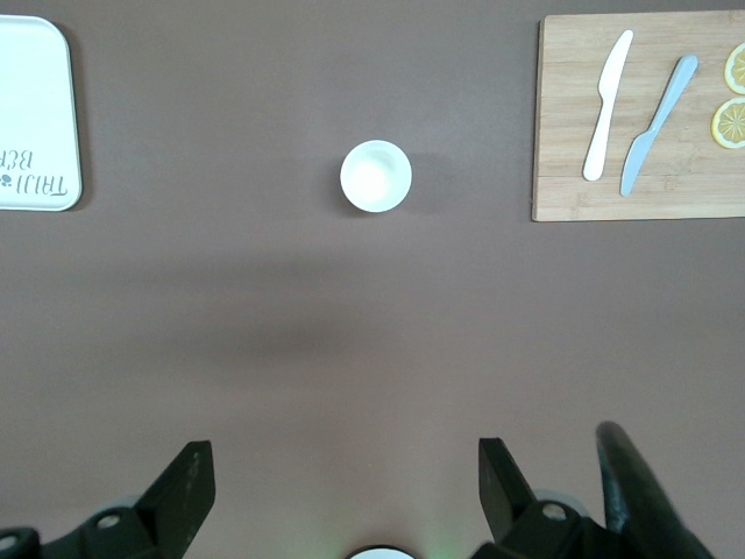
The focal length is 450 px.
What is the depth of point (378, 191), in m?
0.513
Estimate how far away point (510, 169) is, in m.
0.566
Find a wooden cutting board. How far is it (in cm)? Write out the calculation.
Pixel: (692, 177)
Opposite edges: (537, 115), (711, 115)
Span in pixels = 711 - 537 = 174 px
True span: about 21.3 cm
Depth = focal length * true span / span in pixels = 450 * 21.3 / 174 = 55.1 cm
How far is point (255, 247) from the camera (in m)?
0.579
